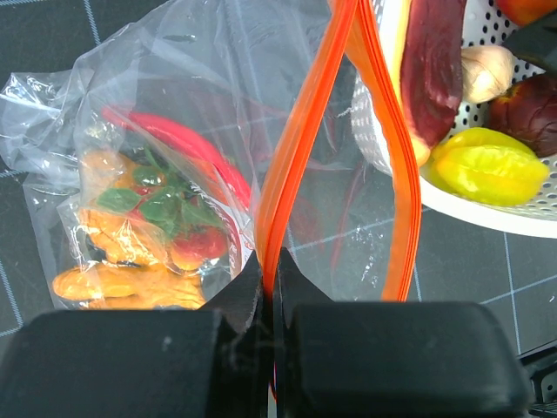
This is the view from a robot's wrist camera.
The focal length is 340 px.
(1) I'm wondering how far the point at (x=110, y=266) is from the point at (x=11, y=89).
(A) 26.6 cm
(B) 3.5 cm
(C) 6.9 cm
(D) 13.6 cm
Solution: (D) 13.6 cm
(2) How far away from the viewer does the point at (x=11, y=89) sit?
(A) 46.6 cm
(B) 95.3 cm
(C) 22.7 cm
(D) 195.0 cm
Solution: (C) 22.7 cm
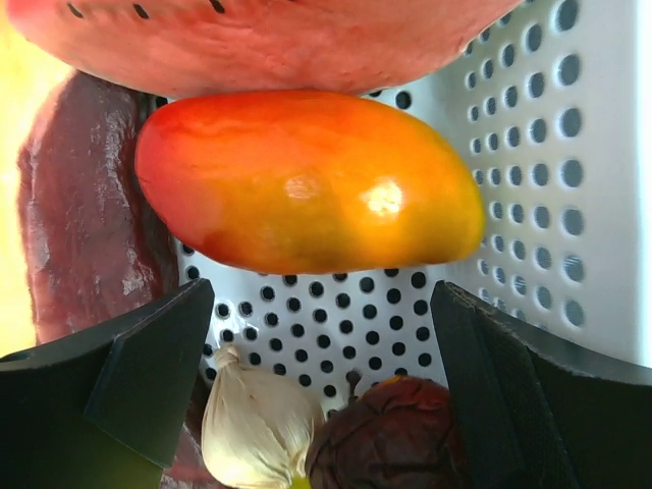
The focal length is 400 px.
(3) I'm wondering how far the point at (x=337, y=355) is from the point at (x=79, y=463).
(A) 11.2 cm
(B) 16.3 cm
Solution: (A) 11.2 cm
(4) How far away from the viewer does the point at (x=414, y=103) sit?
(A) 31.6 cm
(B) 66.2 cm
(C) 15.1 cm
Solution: (C) 15.1 cm
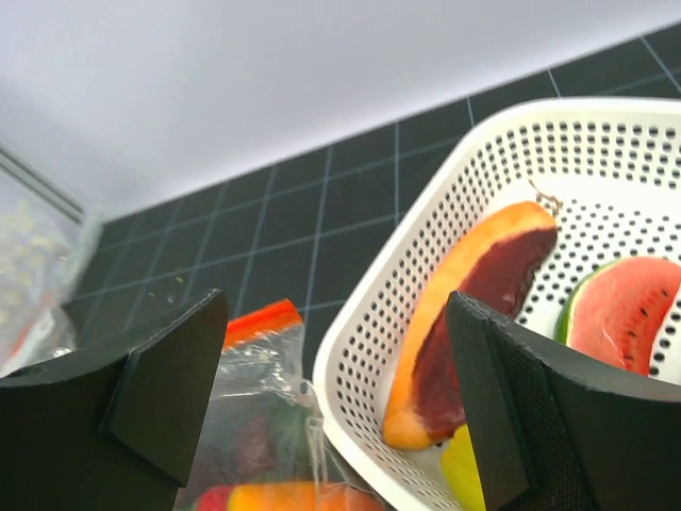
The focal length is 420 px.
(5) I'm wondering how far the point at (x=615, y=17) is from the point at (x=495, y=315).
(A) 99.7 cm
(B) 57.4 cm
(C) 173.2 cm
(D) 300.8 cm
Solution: (B) 57.4 cm
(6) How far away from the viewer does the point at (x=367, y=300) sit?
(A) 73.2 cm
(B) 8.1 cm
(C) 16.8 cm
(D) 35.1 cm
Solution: (D) 35.1 cm
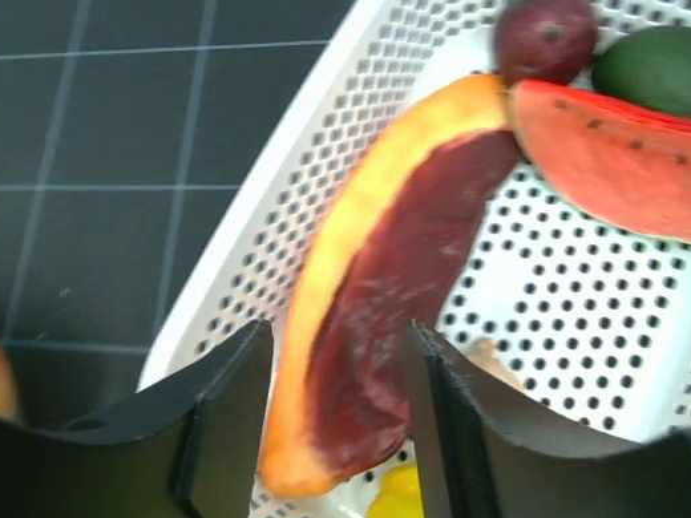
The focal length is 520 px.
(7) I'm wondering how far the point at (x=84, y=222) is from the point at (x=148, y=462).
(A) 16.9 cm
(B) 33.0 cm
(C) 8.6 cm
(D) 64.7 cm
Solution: (B) 33.0 cm
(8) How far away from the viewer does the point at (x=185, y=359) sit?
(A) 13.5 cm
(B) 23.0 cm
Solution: (B) 23.0 cm
